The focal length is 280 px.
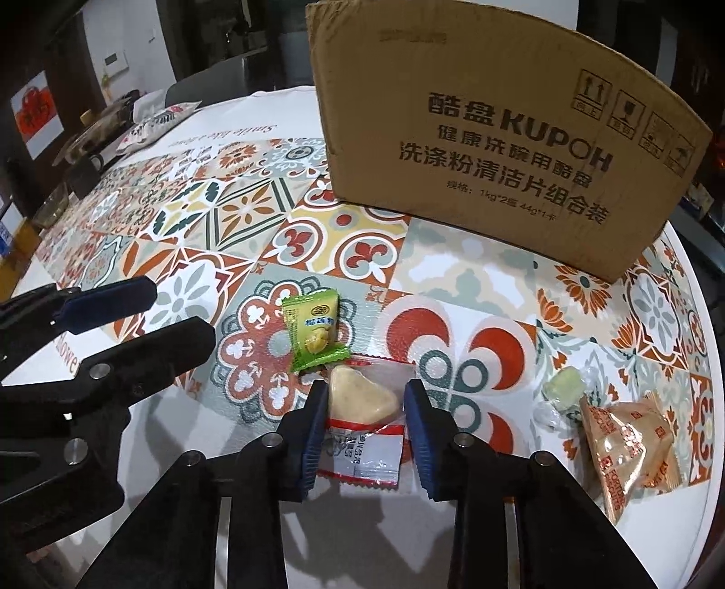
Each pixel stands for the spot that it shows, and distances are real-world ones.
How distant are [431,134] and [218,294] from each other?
163 mm

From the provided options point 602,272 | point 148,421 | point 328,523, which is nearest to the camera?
point 328,523

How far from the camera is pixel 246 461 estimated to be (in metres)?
0.07

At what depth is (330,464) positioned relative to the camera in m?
0.11

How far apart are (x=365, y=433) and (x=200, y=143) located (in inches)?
18.82

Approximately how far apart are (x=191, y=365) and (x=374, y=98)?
0.504 ft

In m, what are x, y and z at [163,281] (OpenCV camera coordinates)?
(-0.161, -0.024, 0.178)

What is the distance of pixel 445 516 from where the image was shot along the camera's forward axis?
0.10m

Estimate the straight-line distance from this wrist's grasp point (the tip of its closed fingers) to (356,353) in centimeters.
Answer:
2.0

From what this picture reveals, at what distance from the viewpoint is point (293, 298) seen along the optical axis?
152 millimetres

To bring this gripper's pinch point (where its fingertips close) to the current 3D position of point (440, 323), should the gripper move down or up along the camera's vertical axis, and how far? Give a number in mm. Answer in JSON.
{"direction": "up", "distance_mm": 31}

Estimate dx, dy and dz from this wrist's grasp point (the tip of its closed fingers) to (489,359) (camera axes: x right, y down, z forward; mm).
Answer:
(63, -12, 5)

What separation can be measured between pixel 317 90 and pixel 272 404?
17.6 centimetres

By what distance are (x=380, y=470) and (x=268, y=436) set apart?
0.05 m

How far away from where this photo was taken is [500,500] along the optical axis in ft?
0.17

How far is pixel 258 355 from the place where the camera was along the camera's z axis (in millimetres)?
143

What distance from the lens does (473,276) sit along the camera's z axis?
16.2 cm

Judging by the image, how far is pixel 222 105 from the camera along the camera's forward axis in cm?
47.2

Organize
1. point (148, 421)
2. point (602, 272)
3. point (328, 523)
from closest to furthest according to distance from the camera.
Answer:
point (328, 523)
point (148, 421)
point (602, 272)

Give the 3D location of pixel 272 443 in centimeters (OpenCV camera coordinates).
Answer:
(-2.9, 4.0, 7.5)

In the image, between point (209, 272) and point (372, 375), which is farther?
point (209, 272)

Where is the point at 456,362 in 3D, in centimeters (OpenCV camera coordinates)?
(4.5, 2.6, 13.5)

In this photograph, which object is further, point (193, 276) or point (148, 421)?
point (193, 276)

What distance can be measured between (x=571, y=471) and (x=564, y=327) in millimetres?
85

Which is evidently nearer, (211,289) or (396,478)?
(396,478)

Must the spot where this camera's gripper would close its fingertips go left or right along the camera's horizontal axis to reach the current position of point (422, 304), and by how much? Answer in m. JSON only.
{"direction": "right", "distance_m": 0.030}

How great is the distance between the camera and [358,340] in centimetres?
14.5
